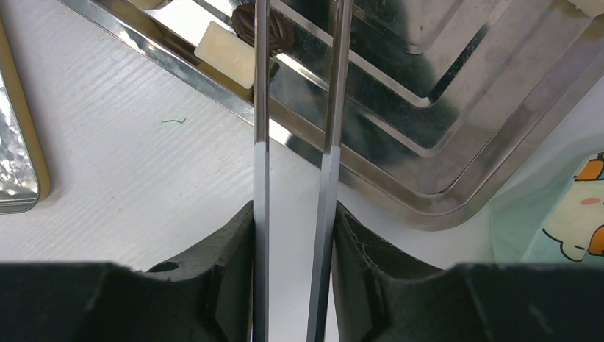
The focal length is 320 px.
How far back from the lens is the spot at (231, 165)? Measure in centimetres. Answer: 20.8 centimetres.
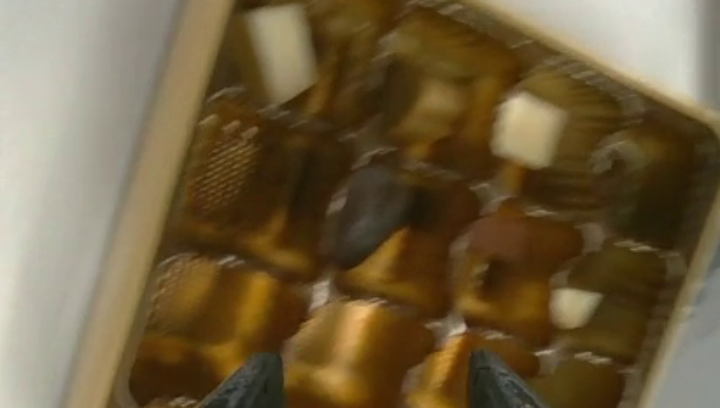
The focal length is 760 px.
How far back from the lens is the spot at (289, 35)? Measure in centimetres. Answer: 21.5 centimetres.
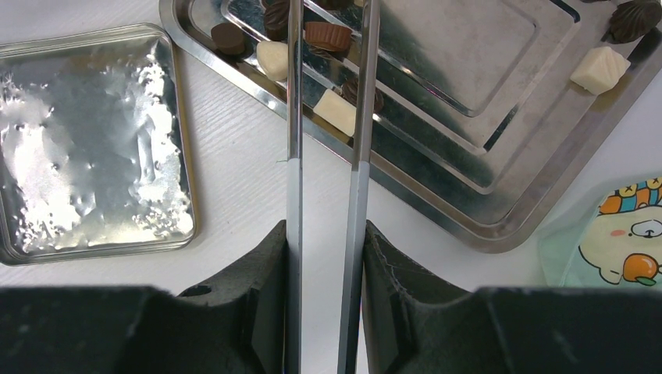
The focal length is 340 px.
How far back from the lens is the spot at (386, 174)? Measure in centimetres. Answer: 26.6 centimetres.
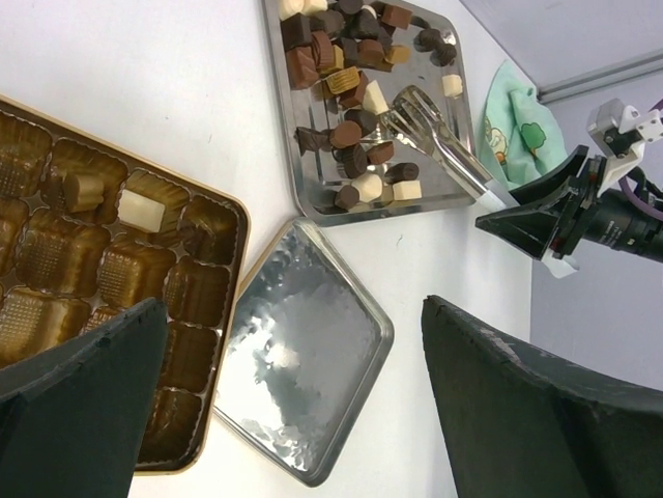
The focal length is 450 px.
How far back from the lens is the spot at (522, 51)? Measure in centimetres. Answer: 81.3 centimetres.
